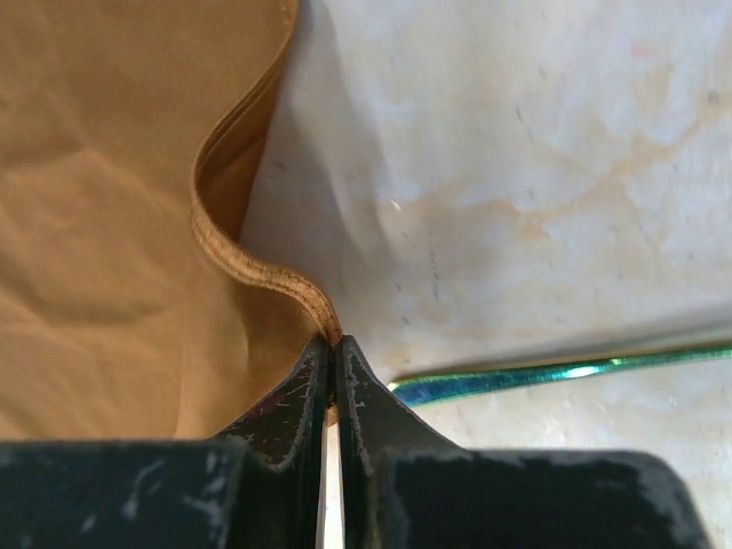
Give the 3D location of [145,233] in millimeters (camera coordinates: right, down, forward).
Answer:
(-81, -15, 178)

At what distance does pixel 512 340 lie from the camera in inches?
5.73

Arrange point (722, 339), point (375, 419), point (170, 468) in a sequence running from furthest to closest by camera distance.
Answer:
1. point (722, 339)
2. point (375, 419)
3. point (170, 468)

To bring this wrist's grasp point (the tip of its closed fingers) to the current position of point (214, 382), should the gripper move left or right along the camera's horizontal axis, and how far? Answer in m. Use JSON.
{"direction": "left", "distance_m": 0.047}

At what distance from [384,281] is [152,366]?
0.390ft

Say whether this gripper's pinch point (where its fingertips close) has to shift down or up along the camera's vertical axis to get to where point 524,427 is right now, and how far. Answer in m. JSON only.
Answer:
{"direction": "down", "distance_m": 0.027}

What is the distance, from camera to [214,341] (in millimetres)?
175

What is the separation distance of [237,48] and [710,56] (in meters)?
0.11

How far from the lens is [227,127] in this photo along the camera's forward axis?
0.471ft

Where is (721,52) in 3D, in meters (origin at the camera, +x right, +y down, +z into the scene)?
(0.072, -0.045, 0.102)

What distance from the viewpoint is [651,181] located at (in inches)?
4.57

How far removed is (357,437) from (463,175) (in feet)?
0.26

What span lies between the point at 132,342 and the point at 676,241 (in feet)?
0.65

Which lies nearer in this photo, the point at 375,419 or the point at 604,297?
the point at 375,419

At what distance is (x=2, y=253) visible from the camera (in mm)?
216

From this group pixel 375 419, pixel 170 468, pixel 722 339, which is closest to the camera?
pixel 170 468

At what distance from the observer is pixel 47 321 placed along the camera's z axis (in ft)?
0.74

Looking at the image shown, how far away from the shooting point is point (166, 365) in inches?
8.13

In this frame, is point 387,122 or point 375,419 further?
point 387,122

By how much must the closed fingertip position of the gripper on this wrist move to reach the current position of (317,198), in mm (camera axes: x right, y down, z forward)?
(-5, -44, 1)

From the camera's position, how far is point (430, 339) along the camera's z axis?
6.13 inches

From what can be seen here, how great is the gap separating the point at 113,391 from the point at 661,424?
220 mm

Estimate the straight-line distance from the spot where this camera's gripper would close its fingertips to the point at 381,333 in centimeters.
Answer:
2.0

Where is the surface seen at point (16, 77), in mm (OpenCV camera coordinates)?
(-125, -71, 171)

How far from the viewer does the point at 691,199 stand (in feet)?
0.38

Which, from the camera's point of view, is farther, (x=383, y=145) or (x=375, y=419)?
(x=383, y=145)

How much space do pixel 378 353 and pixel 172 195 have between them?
0.09 meters
